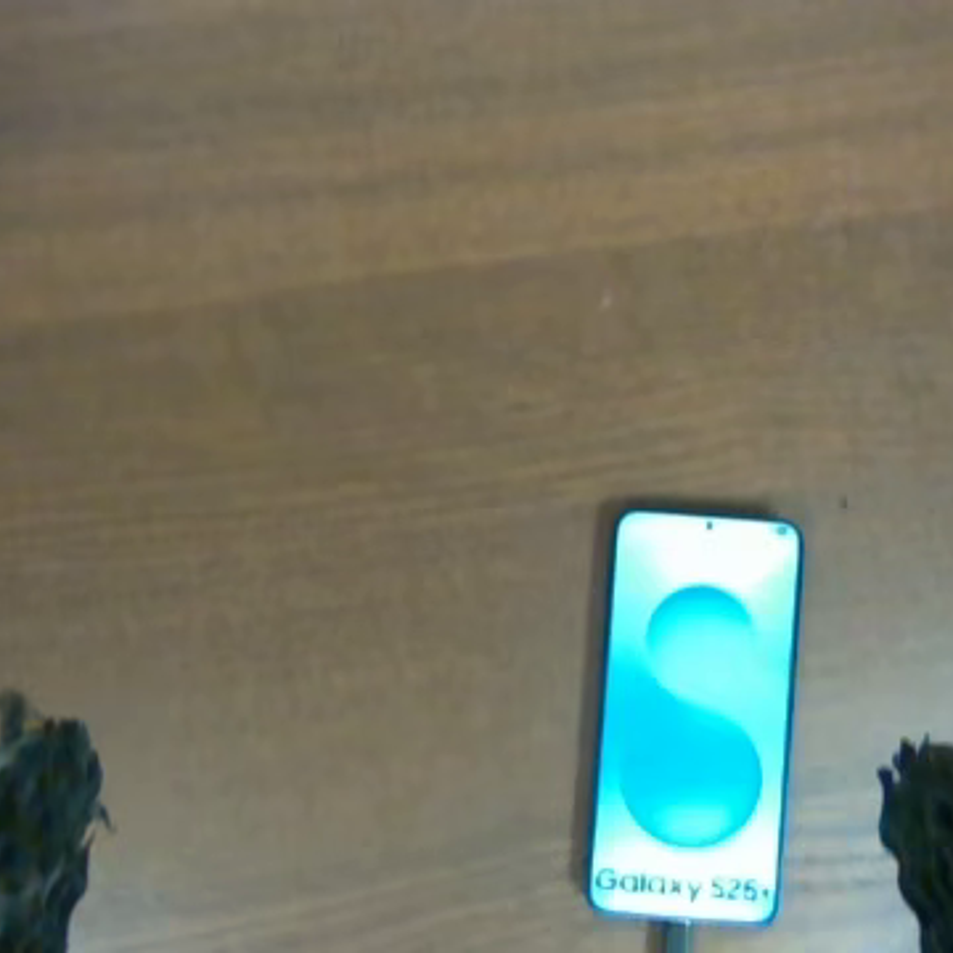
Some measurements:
camera range to the phone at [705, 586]: 34.2 centimeters
required lateral move for the phone: right
